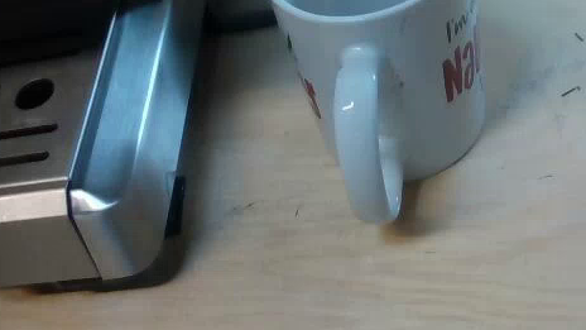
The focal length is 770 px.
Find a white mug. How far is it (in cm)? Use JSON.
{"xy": [380, 29], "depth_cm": 27.3}
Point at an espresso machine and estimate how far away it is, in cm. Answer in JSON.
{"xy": [80, 46], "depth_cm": 34.9}
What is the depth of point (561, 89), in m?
0.357
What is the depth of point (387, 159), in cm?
30.5
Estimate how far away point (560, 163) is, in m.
0.335
